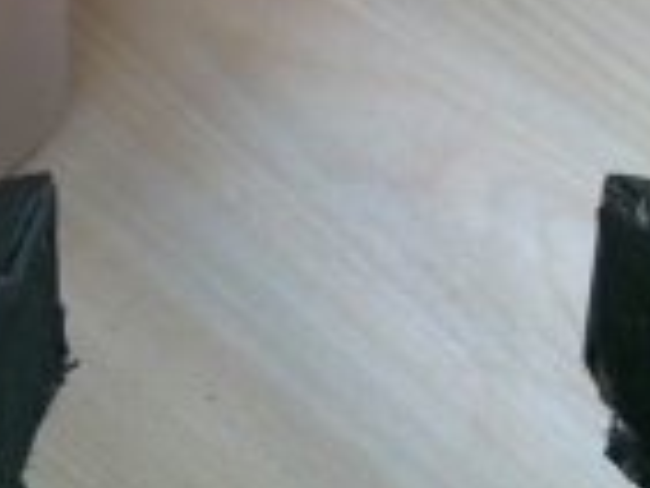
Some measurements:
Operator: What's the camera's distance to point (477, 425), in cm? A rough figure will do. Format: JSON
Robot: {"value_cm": 21}
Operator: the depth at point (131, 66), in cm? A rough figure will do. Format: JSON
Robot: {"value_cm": 22}
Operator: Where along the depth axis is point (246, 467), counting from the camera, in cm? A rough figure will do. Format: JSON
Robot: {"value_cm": 20}
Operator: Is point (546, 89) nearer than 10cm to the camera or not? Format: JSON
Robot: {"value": false}
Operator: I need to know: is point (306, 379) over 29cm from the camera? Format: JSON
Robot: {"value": false}
